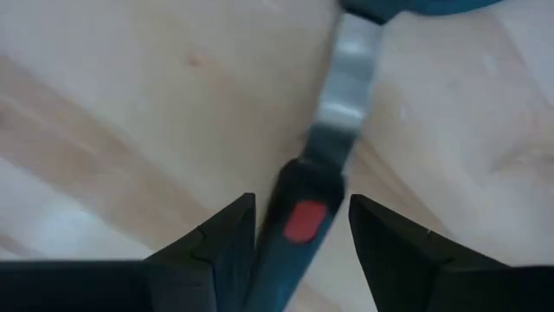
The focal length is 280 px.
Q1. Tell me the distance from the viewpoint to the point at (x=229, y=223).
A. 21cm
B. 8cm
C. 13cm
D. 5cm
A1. B.

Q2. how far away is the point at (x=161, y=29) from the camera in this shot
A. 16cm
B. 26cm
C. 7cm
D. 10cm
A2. D.

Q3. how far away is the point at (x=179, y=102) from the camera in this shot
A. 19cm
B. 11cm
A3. B.

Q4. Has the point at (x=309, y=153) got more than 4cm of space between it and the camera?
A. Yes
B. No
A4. A.

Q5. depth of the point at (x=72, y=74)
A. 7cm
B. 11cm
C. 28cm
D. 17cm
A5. B.

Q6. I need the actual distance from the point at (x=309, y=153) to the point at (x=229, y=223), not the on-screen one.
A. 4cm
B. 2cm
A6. A.

